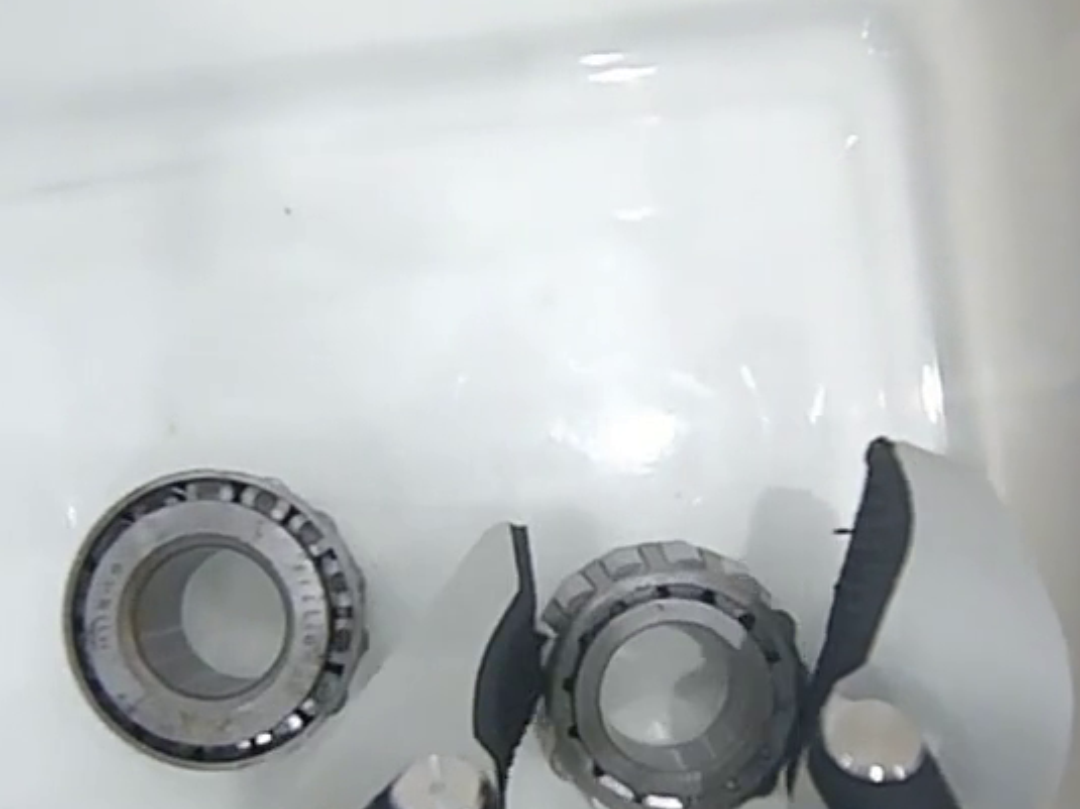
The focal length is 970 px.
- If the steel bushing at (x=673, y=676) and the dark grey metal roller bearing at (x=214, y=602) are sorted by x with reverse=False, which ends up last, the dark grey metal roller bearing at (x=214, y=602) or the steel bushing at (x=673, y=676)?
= the steel bushing
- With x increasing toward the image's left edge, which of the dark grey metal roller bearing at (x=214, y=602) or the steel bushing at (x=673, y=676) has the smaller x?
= the steel bushing
